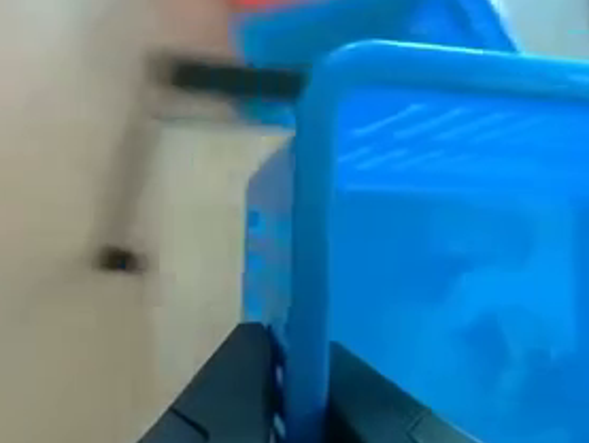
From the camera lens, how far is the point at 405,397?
0.261 ft

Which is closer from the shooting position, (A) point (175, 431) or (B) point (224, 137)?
(A) point (175, 431)

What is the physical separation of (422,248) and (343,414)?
9.2 cm

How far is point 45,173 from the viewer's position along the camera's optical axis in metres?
0.336

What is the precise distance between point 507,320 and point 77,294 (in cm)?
21.8

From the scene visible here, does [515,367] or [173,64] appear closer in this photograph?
[515,367]

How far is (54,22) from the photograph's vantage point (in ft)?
1.198

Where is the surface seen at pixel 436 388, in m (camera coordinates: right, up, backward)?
(0.033, -0.039, -0.163)

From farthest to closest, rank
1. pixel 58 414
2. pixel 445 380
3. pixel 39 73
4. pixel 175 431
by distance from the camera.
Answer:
pixel 39 73 > pixel 58 414 > pixel 445 380 > pixel 175 431

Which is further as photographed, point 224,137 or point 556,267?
point 224,137

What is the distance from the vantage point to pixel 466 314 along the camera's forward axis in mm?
166

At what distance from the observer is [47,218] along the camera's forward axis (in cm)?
33.0

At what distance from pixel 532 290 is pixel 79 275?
224 mm

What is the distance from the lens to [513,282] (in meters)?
0.170

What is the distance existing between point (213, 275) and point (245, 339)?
10.07 inches

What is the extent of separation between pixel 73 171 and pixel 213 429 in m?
0.295

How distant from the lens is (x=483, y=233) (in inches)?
6.63

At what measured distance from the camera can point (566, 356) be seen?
0.568ft

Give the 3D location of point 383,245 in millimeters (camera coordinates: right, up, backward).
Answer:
(20, -6, -160)

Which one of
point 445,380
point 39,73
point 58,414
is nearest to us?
point 445,380

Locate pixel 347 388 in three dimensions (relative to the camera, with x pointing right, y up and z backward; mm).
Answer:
(6, -20, -82)

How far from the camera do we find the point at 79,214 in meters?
0.336

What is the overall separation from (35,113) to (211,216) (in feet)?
0.343
